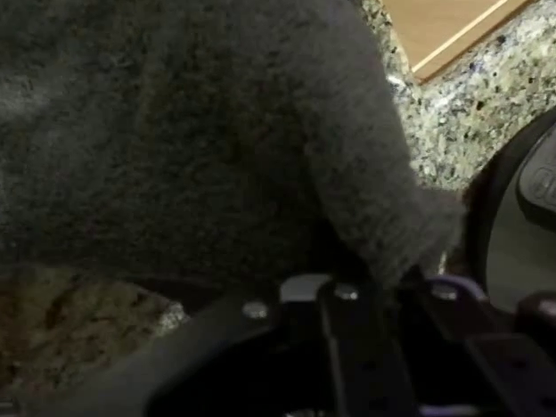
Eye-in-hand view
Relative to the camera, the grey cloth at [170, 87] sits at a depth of 15 cm.
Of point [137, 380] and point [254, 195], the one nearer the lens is point [137, 380].
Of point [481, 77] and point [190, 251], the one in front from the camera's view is point [190, 251].
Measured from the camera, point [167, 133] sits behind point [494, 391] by 6 cm.
